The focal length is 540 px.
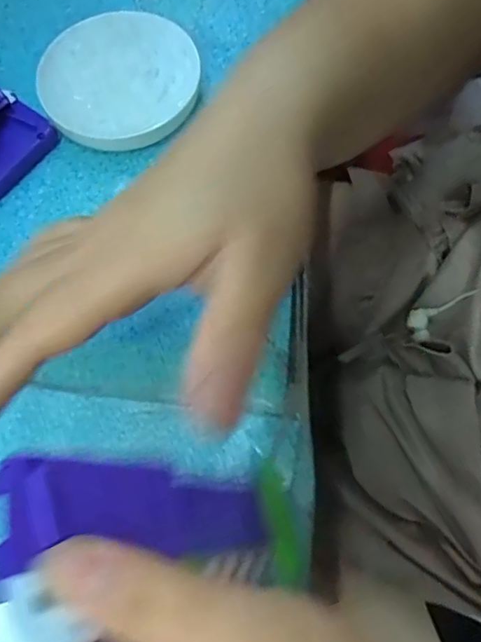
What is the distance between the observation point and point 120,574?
140 millimetres

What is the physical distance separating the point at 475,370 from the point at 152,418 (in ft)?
0.644

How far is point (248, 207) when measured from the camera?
16.6cm

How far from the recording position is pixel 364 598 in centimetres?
36.2

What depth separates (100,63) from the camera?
0.300m

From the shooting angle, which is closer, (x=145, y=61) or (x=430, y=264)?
(x=145, y=61)

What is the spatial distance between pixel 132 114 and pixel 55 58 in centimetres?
5.4

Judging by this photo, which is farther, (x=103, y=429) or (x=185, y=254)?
(x=103, y=429)

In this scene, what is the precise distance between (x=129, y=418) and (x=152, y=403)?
0.013 metres

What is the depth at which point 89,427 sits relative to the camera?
247 mm

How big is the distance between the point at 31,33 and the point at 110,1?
58 mm

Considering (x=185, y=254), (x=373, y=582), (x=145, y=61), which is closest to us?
(x=185, y=254)

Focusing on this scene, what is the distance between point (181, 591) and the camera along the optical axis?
13.8 centimetres

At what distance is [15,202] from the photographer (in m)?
0.288

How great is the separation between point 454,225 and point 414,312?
3.01 inches

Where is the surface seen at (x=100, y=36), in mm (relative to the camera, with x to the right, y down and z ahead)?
(-83, -167, 305)

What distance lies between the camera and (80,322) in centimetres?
16.4

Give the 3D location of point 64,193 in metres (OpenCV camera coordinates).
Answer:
(-0.098, -0.071, 0.289)

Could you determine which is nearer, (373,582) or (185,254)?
(185,254)

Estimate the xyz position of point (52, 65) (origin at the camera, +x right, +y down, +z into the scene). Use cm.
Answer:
(-10.6, -14.3, 28.9)

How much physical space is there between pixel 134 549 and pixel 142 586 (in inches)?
0.40

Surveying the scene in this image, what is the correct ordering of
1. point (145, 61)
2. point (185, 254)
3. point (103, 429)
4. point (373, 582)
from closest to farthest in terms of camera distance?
point (185, 254), point (103, 429), point (145, 61), point (373, 582)

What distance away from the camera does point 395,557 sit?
0.373 metres
